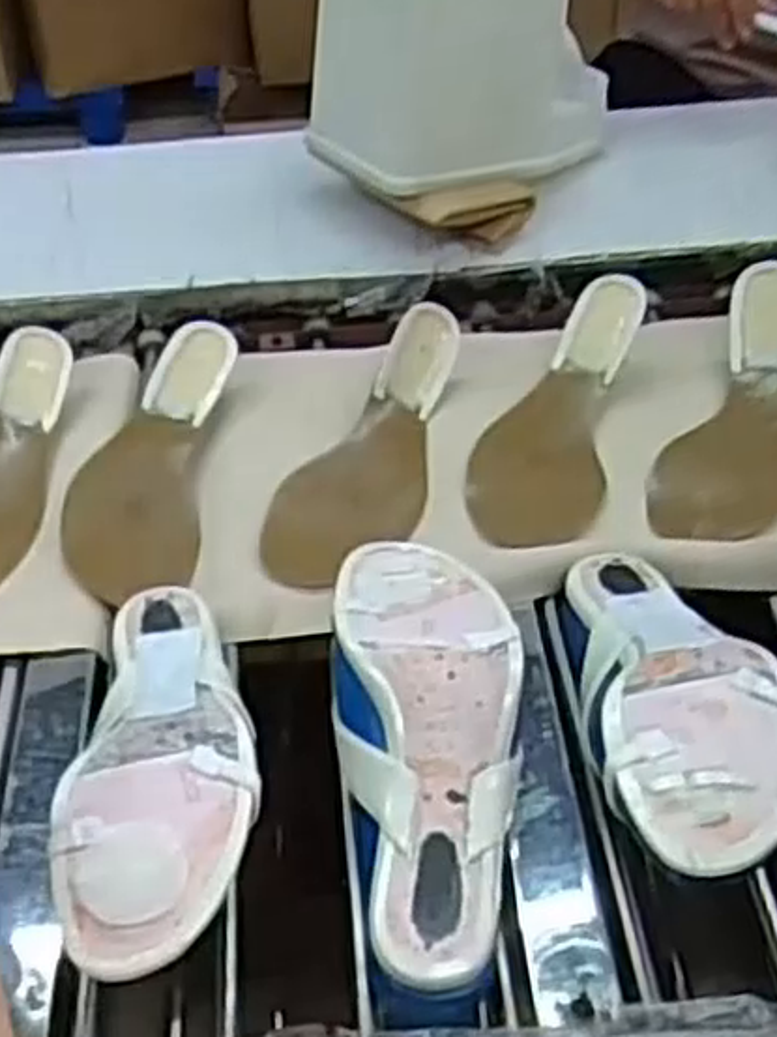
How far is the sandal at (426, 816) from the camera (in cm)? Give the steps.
Edges: (420, 543), (420, 1028)
Physical size ≈ 24.3 cm
Size in the image = 1028 - 543 = 485 px
Focal length ≈ 1310 px
Depth = focal length · physical size / size in the image = 1310 · 24.3 / 485 = 65.6 cm
